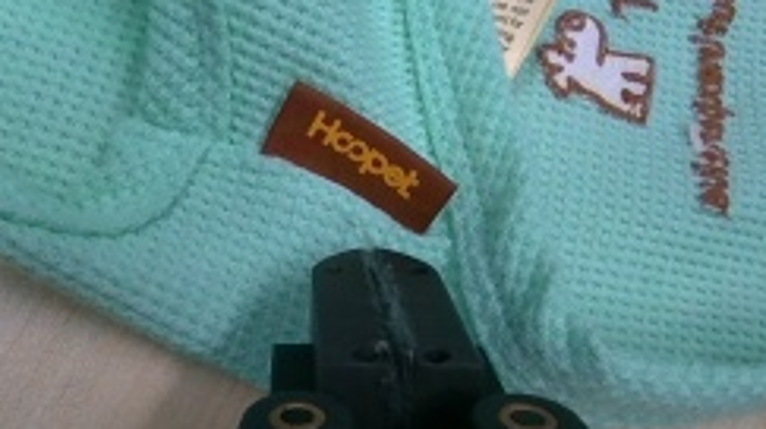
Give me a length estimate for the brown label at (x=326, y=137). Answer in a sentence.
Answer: It's 1.3 inches long.
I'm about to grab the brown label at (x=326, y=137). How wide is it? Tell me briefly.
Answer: 0.4 inches, roughly.
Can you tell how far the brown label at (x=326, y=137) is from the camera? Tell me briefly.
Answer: Looks like 4.6 inches.
